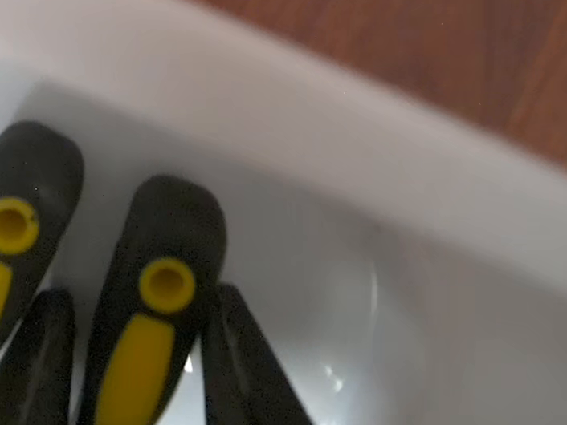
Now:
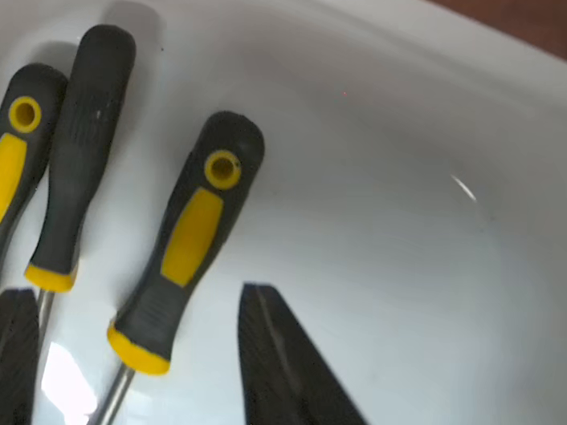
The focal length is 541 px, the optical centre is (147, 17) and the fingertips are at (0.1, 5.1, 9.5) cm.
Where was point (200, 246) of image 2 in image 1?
out of view
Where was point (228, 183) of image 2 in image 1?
[19, 245]
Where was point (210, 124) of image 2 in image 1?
out of view
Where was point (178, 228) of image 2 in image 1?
out of view
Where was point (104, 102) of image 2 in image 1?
out of view
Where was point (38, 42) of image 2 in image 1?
out of view
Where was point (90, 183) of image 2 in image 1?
out of view
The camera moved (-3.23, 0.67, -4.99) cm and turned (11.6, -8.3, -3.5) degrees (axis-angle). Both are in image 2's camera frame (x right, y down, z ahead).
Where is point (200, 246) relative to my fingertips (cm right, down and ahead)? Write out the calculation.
Match in image 1: out of view, so can't triangulate
Estimated depth ~ 12.7 cm
Right of the camera ~ 1.2 cm
Down from the camera ~ 5.0 cm
Offset = (right, down, depth) - fingertips = (1.2, 5.0, 12.7) - (0.1, 5.1, 9.5) = (1.1, -0.1, 3.2) cm
Between the fingers? no
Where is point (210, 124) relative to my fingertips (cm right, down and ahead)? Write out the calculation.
Match in image 1: out of view, so can't triangulate
Estimated depth ~ 13.2 cm
Right of the camera ~ 1.5 cm
Down from the camera ~ 2.4 cm
Offset = (right, down, depth) - fingertips = (1.5, 2.4, 13.2) - (0.1, 5.1, 9.5) = (1.4, -2.7, 3.7) cm
Between the fingers? no
